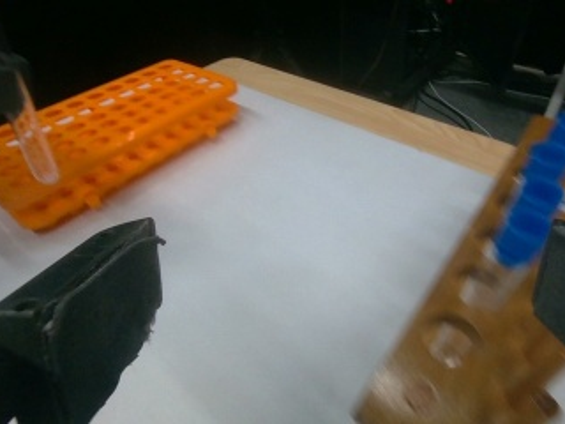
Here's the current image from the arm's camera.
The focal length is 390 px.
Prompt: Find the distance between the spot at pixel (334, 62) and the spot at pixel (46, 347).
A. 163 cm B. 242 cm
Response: A

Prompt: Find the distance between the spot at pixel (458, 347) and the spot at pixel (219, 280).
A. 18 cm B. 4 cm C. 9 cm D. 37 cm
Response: A

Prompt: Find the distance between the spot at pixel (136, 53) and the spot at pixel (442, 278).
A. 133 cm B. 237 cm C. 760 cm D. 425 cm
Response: A

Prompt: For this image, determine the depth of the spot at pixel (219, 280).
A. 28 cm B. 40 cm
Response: A

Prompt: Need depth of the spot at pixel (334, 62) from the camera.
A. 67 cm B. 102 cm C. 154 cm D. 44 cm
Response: C

